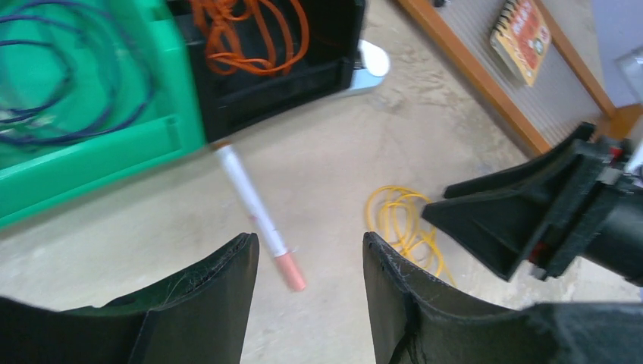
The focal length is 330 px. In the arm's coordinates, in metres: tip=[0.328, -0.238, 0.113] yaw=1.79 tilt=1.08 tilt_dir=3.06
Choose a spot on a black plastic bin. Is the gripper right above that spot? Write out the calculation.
Black plastic bin: pixel (242, 98)
Spot straight below the gripper: (248, 240)
Gap right in the image: about -0.022 m
Gap up in the image: about 0.084 m
Image right, in the arm's axes = (cos(yaw), sin(yaw)) = (cos(1.79), sin(1.79)) = (-0.217, 0.976)
Image up, in the arm's axes = (-sin(yaw), cos(yaw)) = (-0.976, -0.217)
Move = gap right * image right + gap up * image up = -0.022 * (-0.217, 0.976) + 0.084 * (-0.976, -0.217) = (-0.077, -0.040) m
Target = tip + move = (0.328, -0.238) + (-0.077, -0.040) = (0.251, -0.278) m
Length of the move = sqrt((-0.077)^2 + (-0.040)^2) = 0.087 m
Lined up (within 0.02 m)? 0.087 >= 0.02, so no
